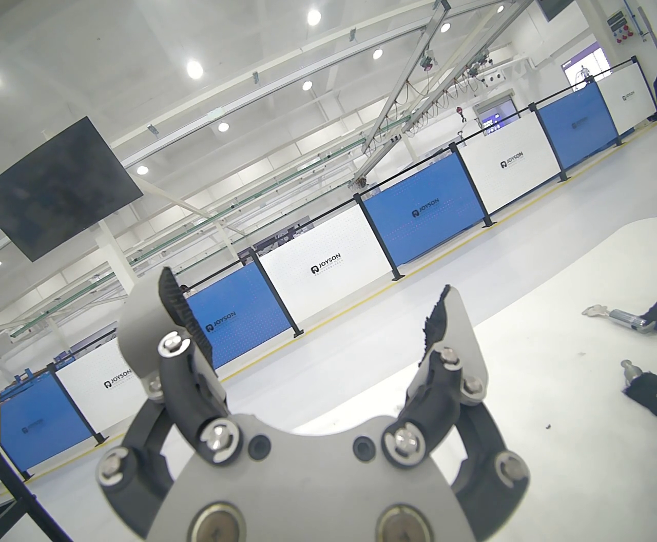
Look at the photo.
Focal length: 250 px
Can you tell how far the spot at [266, 19] is from the camera? Round it. 3.8 m
Is the spot at [183, 166] nearer than 2.9 m to the camera or not? Write 1 for yes and 0 for no. 0
depth check: the spot at [506, 67] vs the spot at [414, 205], which is farther the spot at [506, 67]
When you look at this photo, can you tell me which of the two, the spot at [309, 181] or the spot at [68, 443], is positioned farther away from the camera that took it? the spot at [309, 181]
Estimate depth: the spot at [259, 159]. Round it. 6.2 m
